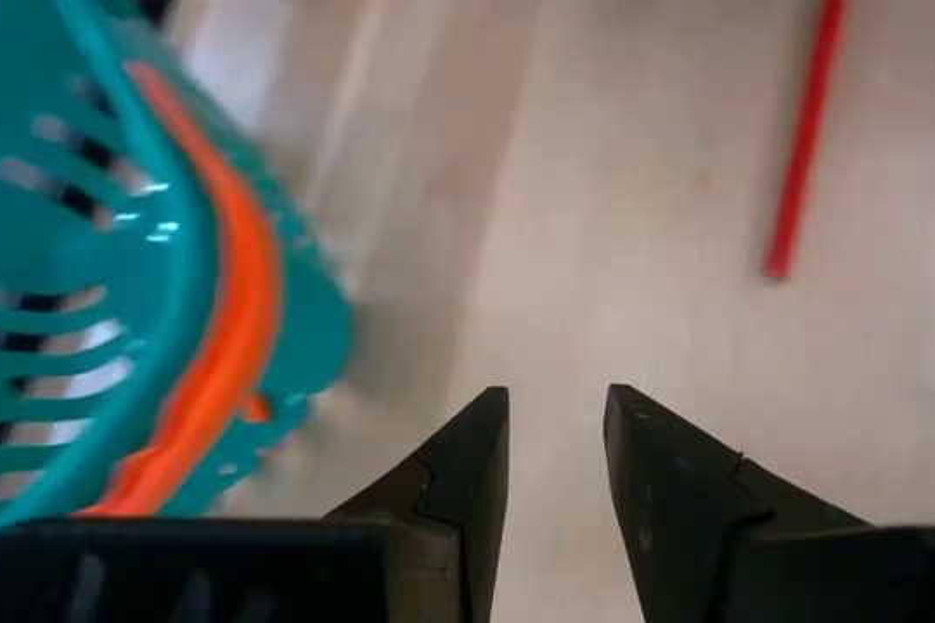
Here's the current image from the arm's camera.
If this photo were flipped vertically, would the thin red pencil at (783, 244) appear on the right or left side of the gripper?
Right.
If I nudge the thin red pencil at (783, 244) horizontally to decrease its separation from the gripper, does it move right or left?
Left.
